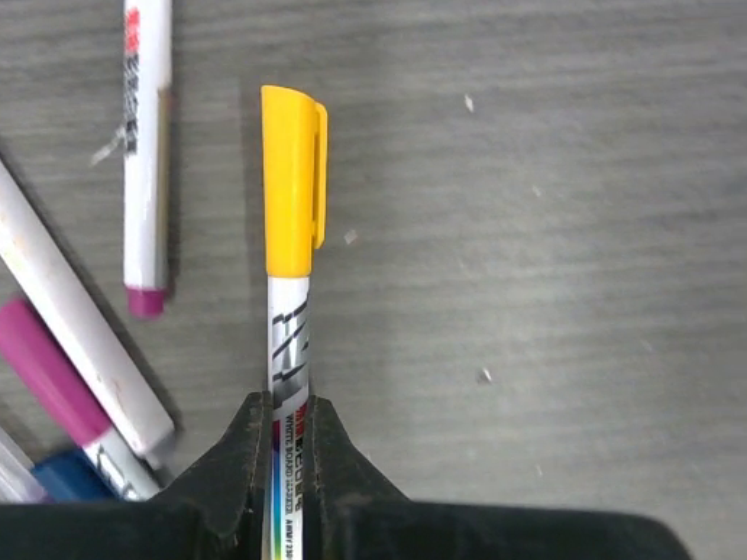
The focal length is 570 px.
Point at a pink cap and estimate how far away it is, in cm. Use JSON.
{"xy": [16, 330], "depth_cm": 14.2}
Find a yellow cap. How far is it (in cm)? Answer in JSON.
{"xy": [296, 135], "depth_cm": 12.5}
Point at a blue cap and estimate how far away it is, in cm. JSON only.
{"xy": [67, 475], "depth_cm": 15.3}
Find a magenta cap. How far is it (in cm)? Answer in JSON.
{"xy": [144, 301], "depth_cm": 14.1}
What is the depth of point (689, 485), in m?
0.17
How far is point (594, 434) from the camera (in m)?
0.16
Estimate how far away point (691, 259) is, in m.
0.15
